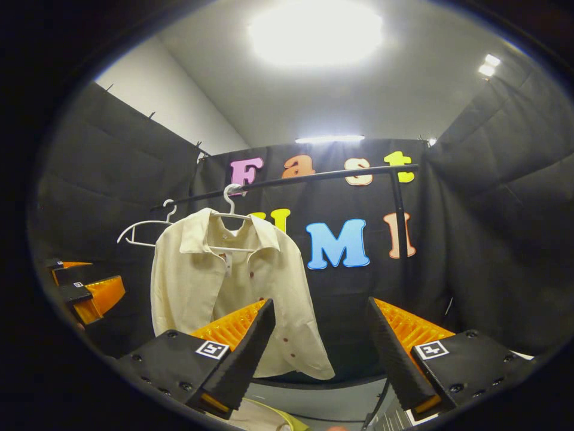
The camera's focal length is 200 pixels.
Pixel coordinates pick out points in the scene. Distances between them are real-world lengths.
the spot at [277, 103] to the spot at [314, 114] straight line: 0.57 m
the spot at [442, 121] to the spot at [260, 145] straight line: 3.17 m
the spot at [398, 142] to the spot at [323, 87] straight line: 1.47 m
